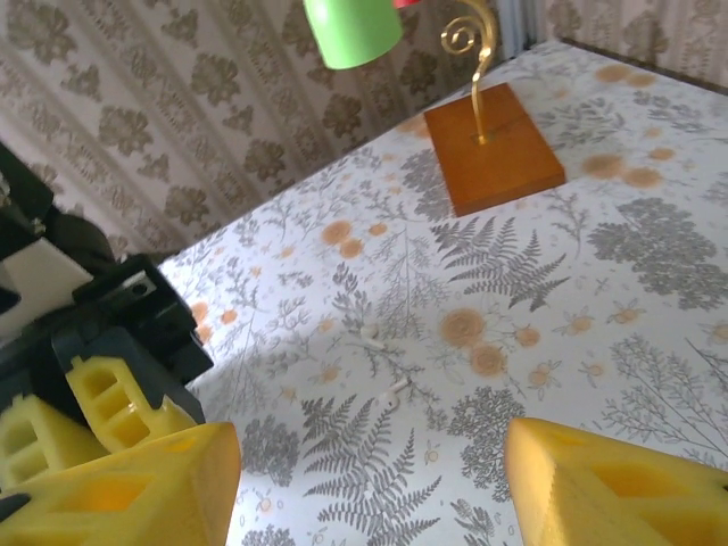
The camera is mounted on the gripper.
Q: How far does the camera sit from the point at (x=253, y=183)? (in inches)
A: About 28 in from the camera.
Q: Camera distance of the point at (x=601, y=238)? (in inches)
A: Around 16 in.
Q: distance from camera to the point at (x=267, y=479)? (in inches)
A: Maybe 15 in.
